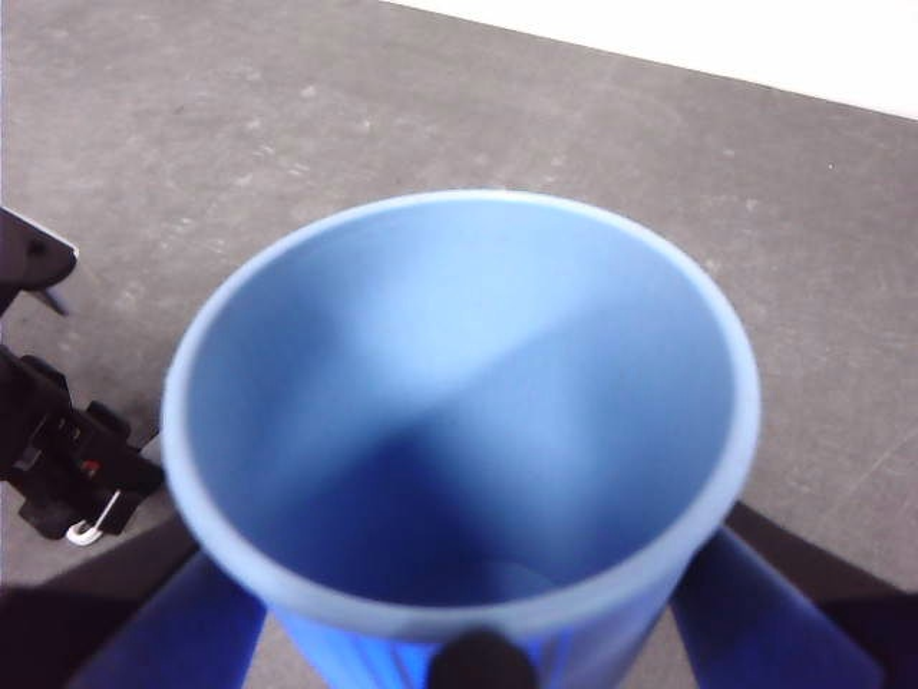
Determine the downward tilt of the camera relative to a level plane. About 53°.
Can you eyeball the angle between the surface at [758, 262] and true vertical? About 90°.
